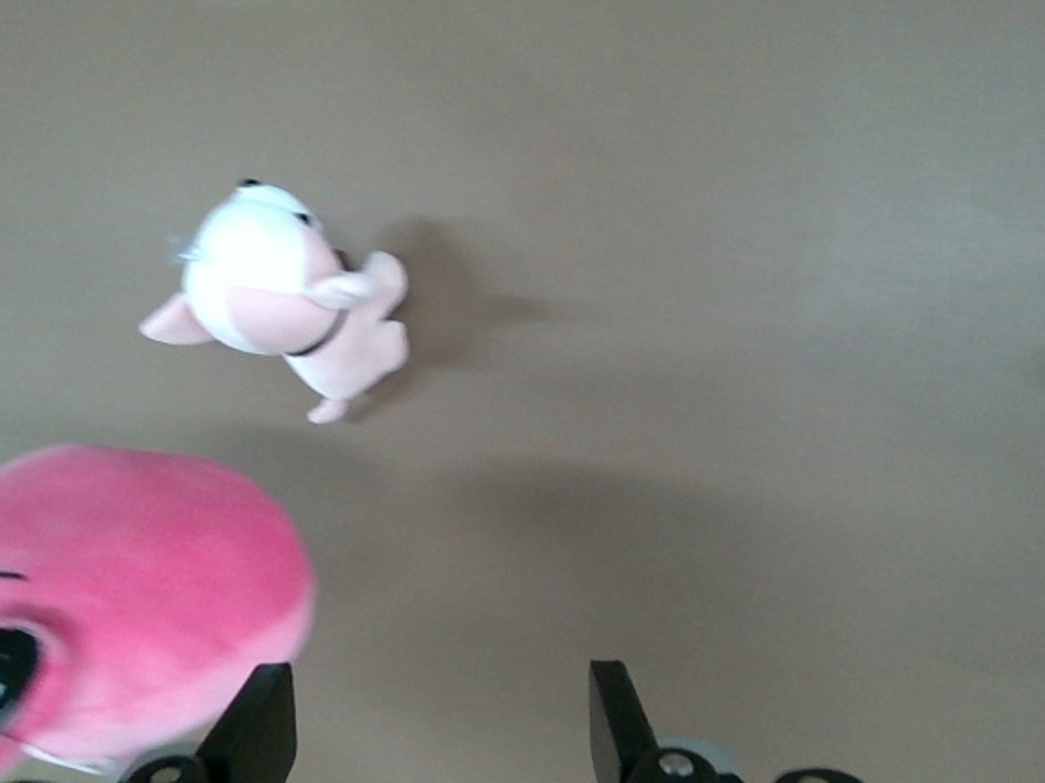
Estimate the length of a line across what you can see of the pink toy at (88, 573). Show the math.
True span ≈ 13.5 cm
Endpoints: (71, 446), (115, 762)
Span in the image = √((115 − 71)² + (762 − 446)²) = 319 px
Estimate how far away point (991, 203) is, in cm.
45.4
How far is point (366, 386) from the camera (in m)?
0.593
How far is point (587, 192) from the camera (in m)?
0.538
